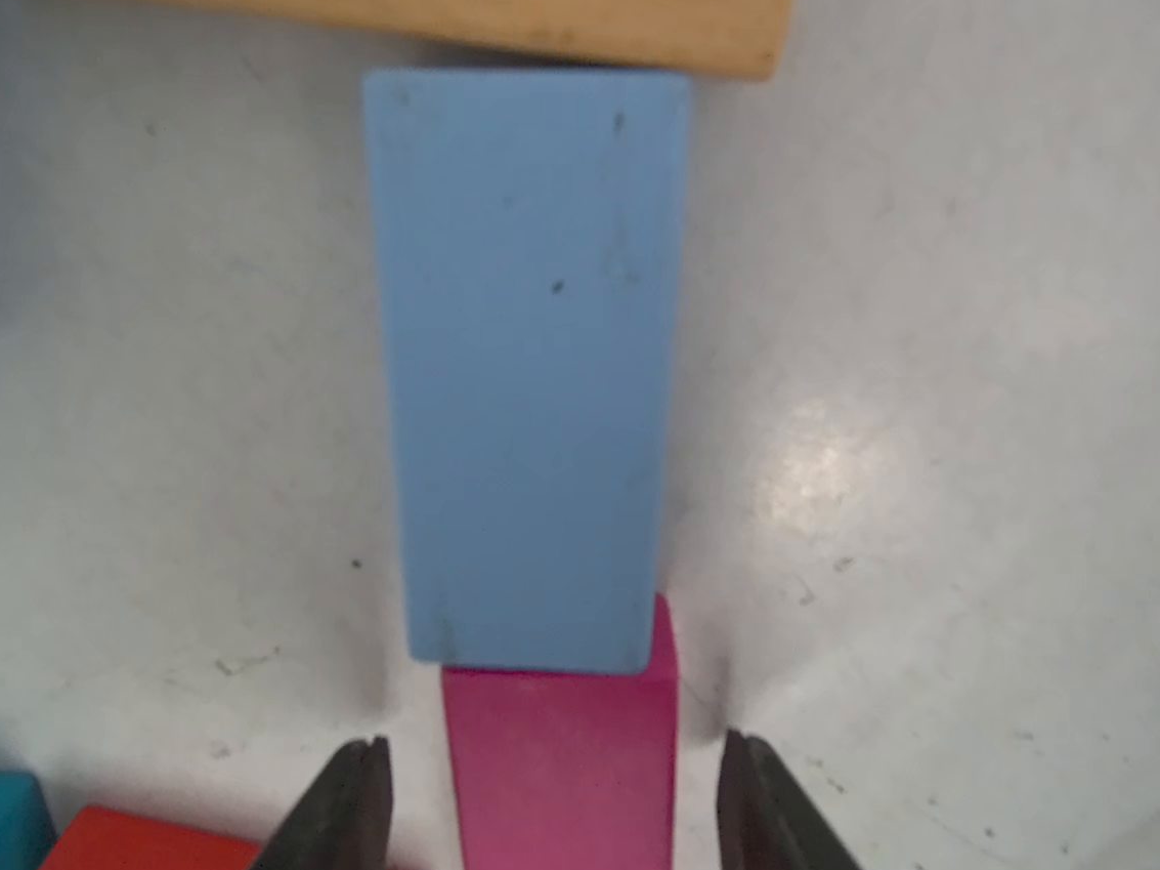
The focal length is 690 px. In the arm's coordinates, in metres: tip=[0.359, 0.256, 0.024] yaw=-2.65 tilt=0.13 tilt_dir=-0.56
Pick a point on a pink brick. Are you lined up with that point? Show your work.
Pink brick: pixel (563, 836)
Spot straight below the gripper: (565, 778)
Offset right in the picture ≈ 0.001 m
Offset up in the picture ≈ 0.002 m
Picture right, in the arm's axes = (cos(yaw), sin(yaw)) = (cos(-2.65), sin(-2.65)) = (-0.882, -0.472)
Picture up, in the arm's axes = (-sin(yaw), cos(yaw)) = (0.472, -0.882)
Move = offset right × picture right + offset up × picture up = 0.001 × (-0.882, -0.472) + 0.002 × (0.472, -0.882) = (0.000, -0.002) m
Goal = tip + move = (0.359, 0.256) + (0.000, -0.002) = (0.359, 0.254) m
Distance to move = √(0.000² + (-0.002)²) = 0.002 m
Lined up (within 0.02 m)? 0.002 < 0.02, so yes
